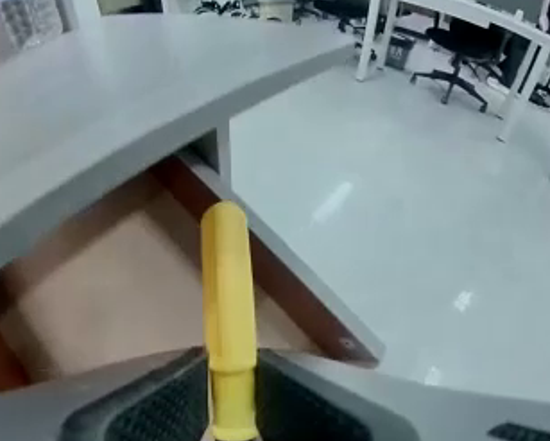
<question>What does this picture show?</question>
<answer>A gripper holds a yellow, handle-like object over an open drawer in a room with a pale, shiny floor.</answer>
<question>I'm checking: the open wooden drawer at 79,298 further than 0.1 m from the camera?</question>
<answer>yes</answer>
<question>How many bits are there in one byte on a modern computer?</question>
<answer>There are eight bits in a byte.</answer>
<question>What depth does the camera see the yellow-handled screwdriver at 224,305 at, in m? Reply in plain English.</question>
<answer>In camera coordinates, the yellow-handled screwdriver at 224,305 has a depth of 0.102 m.</answer>
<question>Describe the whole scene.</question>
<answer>A gripper with dark fingers holds a yellow, handle-like object above an open drawer beneath a light-coloured surface. The drawer has reddish-brown inner sides and a pale base. Beyond it are a glossy floor, white table legs and a black office chair on wheels.</answer>
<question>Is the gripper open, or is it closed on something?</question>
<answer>It is closed on a yellow object.</answer>
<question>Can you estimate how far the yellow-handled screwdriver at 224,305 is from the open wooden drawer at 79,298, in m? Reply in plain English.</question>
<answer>Measured in 3D, the distance from the open wooden drawer at 79,298 to the yellow-handled screwdriver at 224,305 is 0.128 m.</answer>
